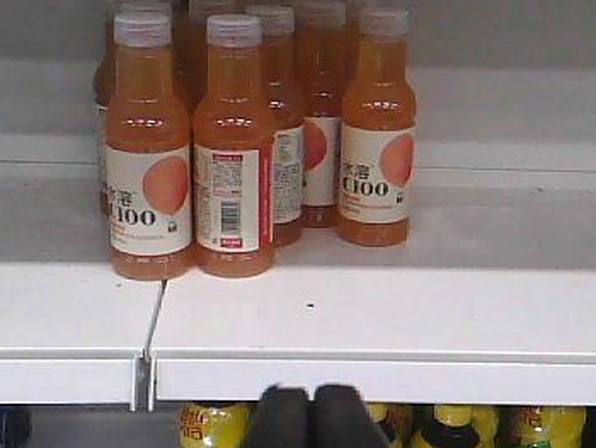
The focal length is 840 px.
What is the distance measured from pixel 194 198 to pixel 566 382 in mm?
302

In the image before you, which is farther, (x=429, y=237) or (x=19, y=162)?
(x=19, y=162)

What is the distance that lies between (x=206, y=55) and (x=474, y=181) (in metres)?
0.36

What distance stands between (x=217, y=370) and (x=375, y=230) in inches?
8.80

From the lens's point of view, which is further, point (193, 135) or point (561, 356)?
point (193, 135)

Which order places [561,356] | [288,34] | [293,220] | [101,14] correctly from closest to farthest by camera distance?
[561,356] → [288,34] → [293,220] → [101,14]

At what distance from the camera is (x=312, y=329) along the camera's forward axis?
59.5cm

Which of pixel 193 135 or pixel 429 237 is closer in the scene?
pixel 193 135

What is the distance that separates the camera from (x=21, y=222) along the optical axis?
75.5 centimetres

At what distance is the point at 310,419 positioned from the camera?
0.10 metres

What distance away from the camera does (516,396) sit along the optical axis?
0.57m

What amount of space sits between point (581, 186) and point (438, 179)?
0.494 feet

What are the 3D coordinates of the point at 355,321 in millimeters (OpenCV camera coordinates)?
(41, 71, 608)

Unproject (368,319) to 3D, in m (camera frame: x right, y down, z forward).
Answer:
(0.051, 0.070, 0.611)

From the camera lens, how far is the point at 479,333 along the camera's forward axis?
59.7 centimetres

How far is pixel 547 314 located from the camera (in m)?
0.63

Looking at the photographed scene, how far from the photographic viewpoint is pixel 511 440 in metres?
0.77

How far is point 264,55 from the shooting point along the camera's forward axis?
0.66 meters

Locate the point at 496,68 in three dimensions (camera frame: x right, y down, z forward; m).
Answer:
(0.198, -0.155, 0.843)

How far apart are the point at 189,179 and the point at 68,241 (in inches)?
5.69

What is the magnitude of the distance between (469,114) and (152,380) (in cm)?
45.9

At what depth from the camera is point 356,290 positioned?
0.65 m

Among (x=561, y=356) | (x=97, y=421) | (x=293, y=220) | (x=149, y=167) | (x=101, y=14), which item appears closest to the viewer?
(x=561, y=356)
